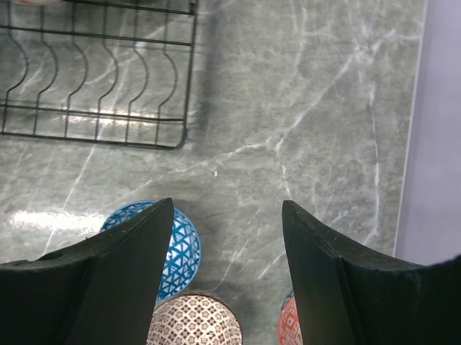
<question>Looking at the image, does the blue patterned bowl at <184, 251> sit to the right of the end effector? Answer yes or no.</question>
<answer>No.</answer>
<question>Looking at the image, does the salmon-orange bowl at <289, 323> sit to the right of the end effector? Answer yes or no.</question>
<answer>Yes.</answer>
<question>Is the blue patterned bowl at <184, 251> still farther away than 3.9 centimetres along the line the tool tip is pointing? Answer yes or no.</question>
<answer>Yes.</answer>
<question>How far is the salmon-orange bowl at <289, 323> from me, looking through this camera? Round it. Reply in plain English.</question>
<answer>The distance between the lens and the salmon-orange bowl at <289, 323> is 33 centimetres.</answer>
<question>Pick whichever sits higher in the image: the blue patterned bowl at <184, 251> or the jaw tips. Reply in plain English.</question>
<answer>In the image, the jaw tips appear higher than the blue patterned bowl at <184, 251>.</answer>
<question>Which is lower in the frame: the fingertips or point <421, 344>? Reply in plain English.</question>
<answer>In the frame, point <421, 344> appears lower than the fingertips.</answer>
